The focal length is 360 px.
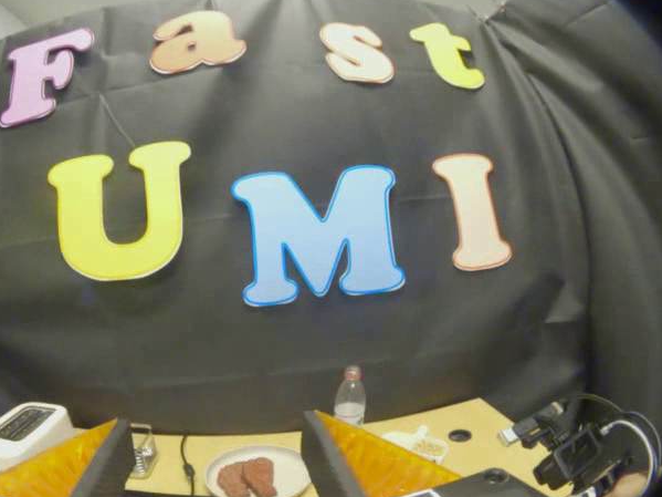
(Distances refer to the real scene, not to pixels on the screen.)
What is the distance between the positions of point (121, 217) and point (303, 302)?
1.504 feet

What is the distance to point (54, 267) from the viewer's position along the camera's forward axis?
62.6 cm

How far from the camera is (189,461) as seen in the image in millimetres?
604

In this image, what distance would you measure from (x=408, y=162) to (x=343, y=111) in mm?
200

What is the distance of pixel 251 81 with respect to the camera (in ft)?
2.429

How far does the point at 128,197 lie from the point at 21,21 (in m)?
2.335

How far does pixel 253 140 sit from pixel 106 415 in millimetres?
863

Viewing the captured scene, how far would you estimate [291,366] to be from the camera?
0.767 m

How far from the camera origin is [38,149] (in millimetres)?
609

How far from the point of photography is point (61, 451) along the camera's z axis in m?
0.080

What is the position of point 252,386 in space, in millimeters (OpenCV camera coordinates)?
(-165, 366, 754)

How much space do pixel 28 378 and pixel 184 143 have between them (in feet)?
2.646

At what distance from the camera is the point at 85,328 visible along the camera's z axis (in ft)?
2.146

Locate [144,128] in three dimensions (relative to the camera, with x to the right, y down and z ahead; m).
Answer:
(-0.401, -0.322, 0.682)

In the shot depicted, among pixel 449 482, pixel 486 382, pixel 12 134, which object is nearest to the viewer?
pixel 449 482

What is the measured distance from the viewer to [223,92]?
0.725 metres

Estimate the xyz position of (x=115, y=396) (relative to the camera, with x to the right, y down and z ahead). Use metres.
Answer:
(-0.505, 0.426, 0.681)

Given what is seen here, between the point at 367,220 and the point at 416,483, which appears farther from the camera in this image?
the point at 367,220

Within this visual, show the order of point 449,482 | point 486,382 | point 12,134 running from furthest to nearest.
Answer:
point 486,382 → point 12,134 → point 449,482

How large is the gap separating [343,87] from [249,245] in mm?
491

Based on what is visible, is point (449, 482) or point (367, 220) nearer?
point (449, 482)

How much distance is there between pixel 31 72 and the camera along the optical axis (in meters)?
0.614

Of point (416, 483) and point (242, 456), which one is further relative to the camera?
point (242, 456)
